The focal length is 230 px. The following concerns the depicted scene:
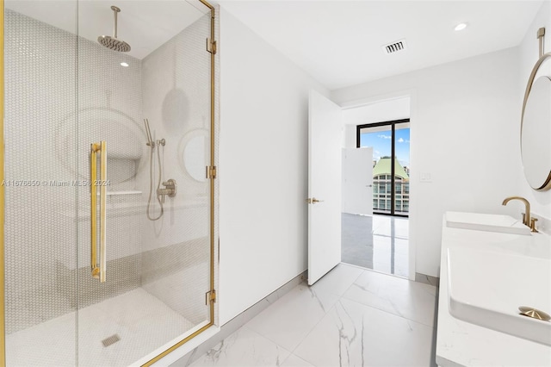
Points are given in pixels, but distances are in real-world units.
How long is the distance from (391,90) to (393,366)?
267 cm

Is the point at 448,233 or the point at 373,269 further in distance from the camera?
the point at 373,269

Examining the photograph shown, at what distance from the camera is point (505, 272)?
89 centimetres

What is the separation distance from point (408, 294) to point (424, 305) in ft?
0.64

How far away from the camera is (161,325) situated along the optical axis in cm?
154

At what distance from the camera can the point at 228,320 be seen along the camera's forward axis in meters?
1.79

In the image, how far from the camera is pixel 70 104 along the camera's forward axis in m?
1.17

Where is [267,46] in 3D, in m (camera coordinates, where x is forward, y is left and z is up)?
(2.13, 0.07, 1.24)

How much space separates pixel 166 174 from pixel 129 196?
0.86 ft

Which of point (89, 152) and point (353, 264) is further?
point (353, 264)

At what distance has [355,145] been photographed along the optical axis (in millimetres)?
6887

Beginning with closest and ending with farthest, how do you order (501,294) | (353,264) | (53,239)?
(501,294)
(53,239)
(353,264)

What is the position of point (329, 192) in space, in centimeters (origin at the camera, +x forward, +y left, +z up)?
(287, -66, -11)

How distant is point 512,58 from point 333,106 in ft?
5.41

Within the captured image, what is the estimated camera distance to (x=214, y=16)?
1679 millimetres

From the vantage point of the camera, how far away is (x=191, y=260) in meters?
1.70

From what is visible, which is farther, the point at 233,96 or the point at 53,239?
the point at 233,96

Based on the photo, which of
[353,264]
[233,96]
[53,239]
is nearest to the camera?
[53,239]

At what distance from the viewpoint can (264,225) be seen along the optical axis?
212cm

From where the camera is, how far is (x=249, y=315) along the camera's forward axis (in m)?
1.96

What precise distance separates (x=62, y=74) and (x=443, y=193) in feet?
10.4

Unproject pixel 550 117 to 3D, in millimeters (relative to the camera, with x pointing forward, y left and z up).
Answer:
(1384, -1626, 389)

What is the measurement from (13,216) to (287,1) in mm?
1963
